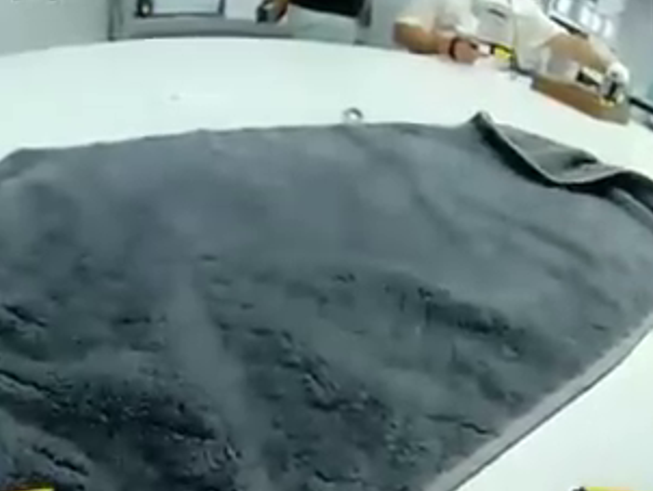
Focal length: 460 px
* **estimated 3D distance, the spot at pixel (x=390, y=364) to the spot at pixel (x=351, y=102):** 44.8 centimetres
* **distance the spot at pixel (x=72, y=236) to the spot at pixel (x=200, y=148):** 14.8 centimetres
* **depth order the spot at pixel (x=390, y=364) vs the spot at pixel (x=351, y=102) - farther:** the spot at pixel (x=351, y=102)
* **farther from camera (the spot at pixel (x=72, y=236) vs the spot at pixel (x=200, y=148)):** the spot at pixel (x=200, y=148)
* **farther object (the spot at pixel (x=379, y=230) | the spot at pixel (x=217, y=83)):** the spot at pixel (x=217, y=83)
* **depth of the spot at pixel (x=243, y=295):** 19.3 centimetres
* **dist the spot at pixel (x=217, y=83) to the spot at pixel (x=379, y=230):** 40.2 centimetres
